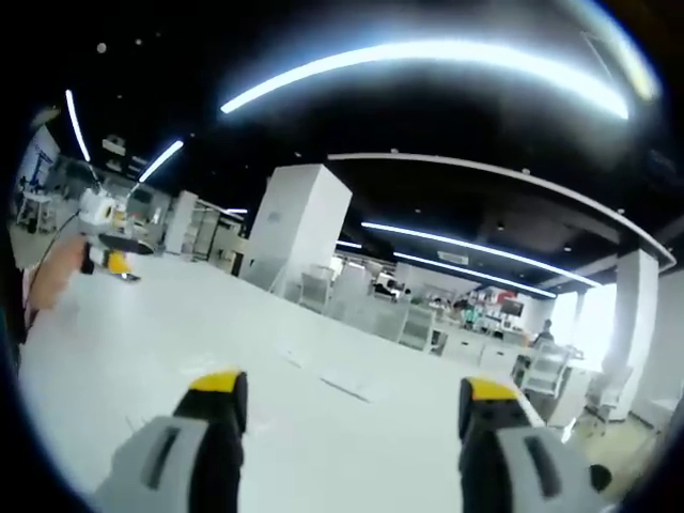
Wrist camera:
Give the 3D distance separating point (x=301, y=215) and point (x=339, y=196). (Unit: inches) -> Estimated: 37.3 inches.
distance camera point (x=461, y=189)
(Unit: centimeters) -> That's 273.5 centimeters.
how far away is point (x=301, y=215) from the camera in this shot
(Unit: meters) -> Depth: 3.034 meters.
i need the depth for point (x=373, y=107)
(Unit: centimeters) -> Approximately 182.9 centimeters.
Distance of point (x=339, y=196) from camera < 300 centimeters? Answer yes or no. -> No
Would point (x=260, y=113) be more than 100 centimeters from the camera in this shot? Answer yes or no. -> Yes
